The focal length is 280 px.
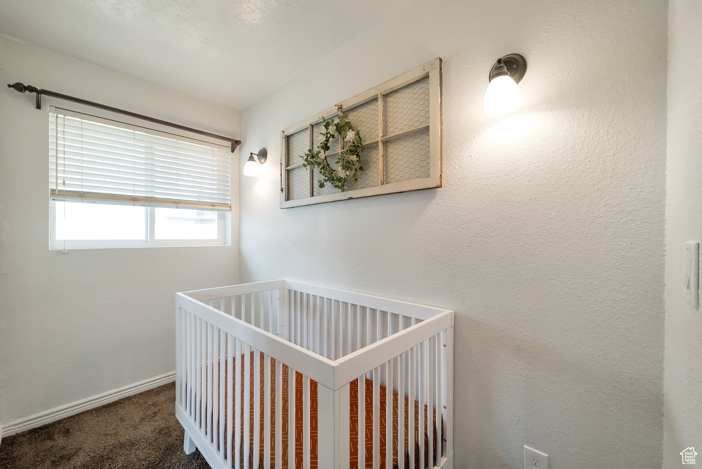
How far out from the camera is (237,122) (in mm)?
2652

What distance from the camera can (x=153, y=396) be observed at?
2023mm

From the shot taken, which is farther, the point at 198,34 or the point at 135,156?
the point at 135,156

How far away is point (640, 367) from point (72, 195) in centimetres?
298

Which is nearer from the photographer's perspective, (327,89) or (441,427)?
(441,427)

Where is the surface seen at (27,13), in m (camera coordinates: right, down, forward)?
(-1.71, -1.17, 1.46)

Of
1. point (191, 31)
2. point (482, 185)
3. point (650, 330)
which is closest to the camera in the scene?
point (650, 330)

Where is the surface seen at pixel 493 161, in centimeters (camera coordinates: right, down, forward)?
(59, -31, 116)

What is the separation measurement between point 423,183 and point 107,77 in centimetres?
234

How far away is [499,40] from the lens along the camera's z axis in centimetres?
114

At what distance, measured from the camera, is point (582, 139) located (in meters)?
0.96

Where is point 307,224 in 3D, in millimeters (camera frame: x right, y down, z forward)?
(-306, -71, 1964)

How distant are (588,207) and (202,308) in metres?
1.64

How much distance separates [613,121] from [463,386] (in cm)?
116

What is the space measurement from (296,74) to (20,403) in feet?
8.96

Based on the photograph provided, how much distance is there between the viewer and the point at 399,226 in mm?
1456

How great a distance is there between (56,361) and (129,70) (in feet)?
6.62

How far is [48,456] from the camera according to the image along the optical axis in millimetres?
1462

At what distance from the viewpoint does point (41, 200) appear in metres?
1.73

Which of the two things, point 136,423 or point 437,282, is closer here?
point 437,282

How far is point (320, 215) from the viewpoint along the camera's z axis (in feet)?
6.14

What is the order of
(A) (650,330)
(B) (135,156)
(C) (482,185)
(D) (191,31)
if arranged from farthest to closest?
(B) (135,156) → (D) (191,31) → (C) (482,185) → (A) (650,330)

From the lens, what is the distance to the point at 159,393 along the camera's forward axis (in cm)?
206
